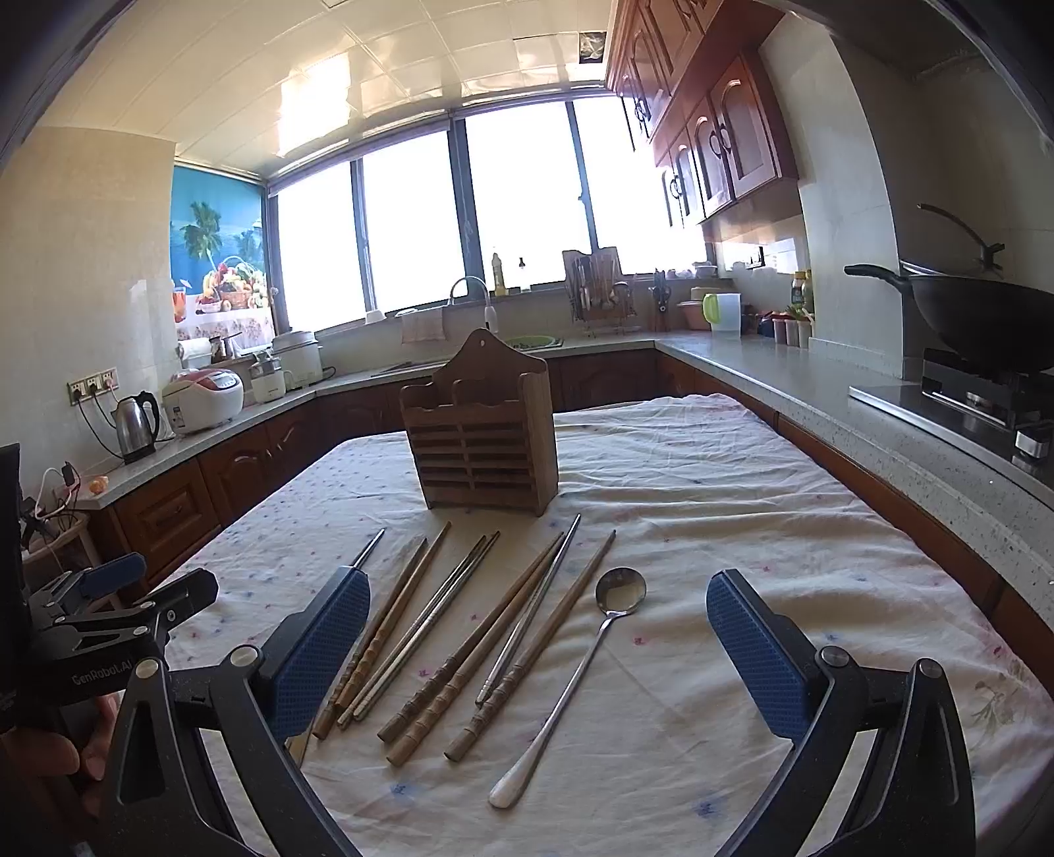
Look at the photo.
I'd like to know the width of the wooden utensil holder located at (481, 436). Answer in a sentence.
It measures about 15.6 cm.

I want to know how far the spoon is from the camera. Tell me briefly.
Looks like 25.6 cm.

